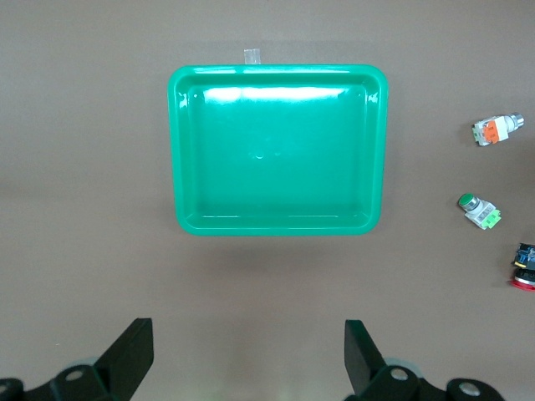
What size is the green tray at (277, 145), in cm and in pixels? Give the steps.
Actual span ≈ 33.0 cm
Edge pixels: (171, 150), (384, 150)
Apparent span = 384 − 171 = 213 px
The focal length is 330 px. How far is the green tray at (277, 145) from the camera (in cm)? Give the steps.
Distance from the camera = focal length × actual span / apparent span = 330 × 33.0 / 213 = 51.1 cm
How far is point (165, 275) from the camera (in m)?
0.581
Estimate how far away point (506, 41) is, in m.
0.496
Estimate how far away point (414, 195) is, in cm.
55.0
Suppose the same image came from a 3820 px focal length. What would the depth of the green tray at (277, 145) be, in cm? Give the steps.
Distance from the camera = focal length × actual span / apparent span = 3820 × 33.0 / 213 = 591.8 cm
